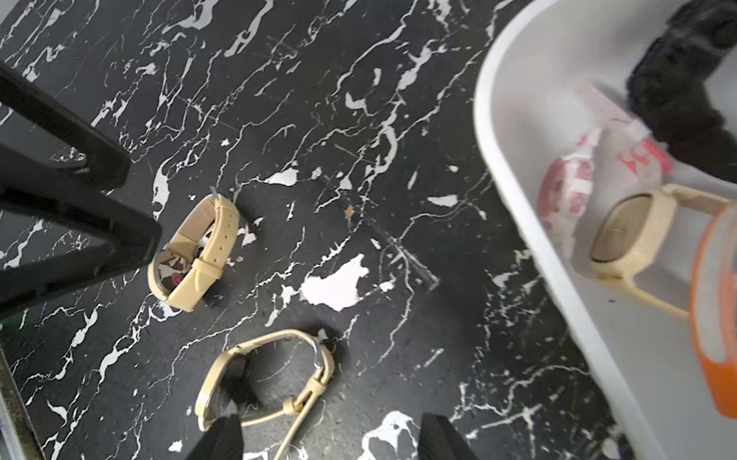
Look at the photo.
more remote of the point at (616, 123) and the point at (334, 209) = The point at (334, 209)
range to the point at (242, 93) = 10 inches
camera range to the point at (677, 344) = 7 inches
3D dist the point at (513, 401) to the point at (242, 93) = 9 inches
